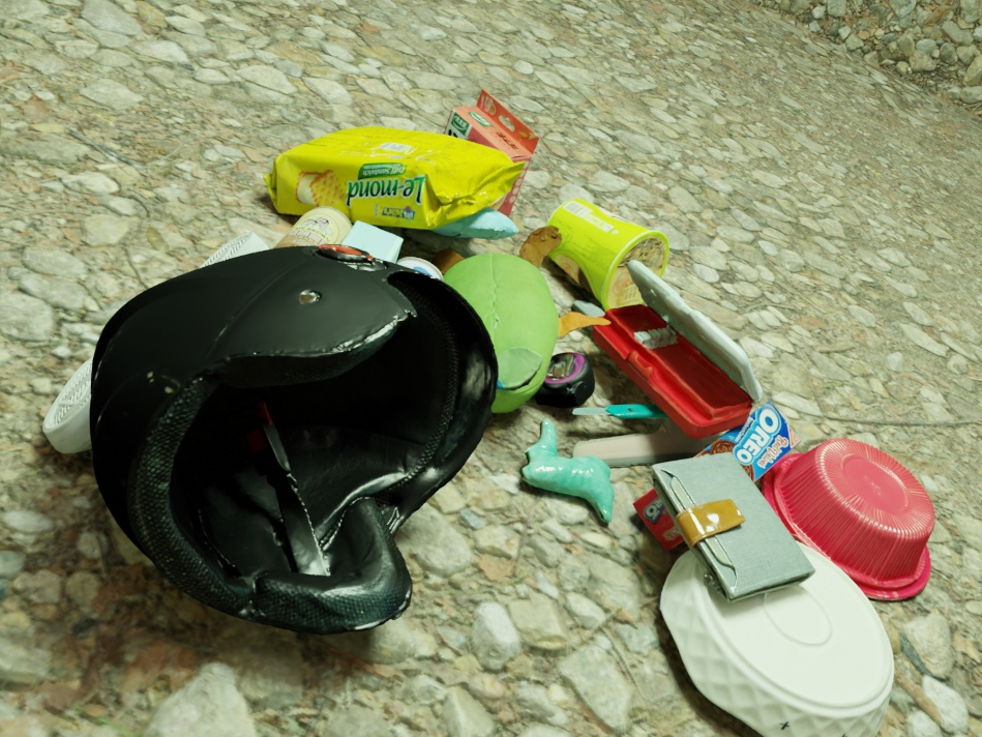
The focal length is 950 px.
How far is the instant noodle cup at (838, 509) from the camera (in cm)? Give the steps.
Endpoints: (777, 461), (927, 581)
Physical size ≈ 19.4 cm
Apparent size = √((927 - 777)² + (581 - 461)²) = 192 px
Depth = focal length · physical size / apparent size = 950 · 19.4 / 192 = 96.0 cm
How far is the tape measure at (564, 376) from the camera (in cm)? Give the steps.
Endpoints: (537, 391), (594, 390)
Physical size ≈ 5.6 cm
Apparent size = √((594 - 537)² + (391 - 390)²) = 57 px
Depth = focal length · physical size / apparent size = 950 · 5.6 / 57 = 93.3 cm
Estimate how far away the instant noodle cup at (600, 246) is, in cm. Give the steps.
Endpoints: (546, 223), (664, 272)
Physical size ≈ 15.1 cm
Apparent size = √((664 - 546)² + (272 - 223)²) = 128 px
Depth = focal length · physical size / apparent size = 950 · 15.1 / 128 = 112.1 cm
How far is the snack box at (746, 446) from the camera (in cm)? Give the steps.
Endpoints: (647, 528), (786, 420)
Physical size ≈ 16.9 cm
Apparent size = √((786 - 647)² + (528 - 420)²) = 176 px
Depth = focal length · physical size / apparent size = 950 · 16.9 / 176 = 91.2 cm
